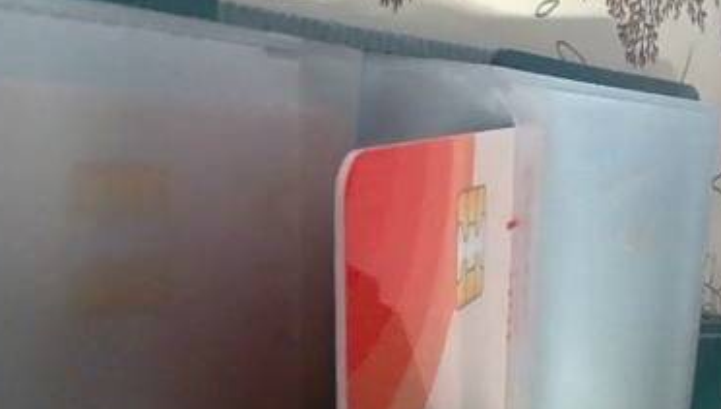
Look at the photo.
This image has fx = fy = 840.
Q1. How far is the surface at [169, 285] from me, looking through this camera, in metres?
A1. 0.080

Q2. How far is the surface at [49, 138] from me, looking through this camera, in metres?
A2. 0.070

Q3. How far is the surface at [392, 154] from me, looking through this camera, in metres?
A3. 0.073

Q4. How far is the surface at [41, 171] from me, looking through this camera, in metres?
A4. 0.070

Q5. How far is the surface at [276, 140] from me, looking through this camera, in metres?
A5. 0.087

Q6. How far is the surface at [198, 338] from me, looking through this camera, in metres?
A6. 0.082

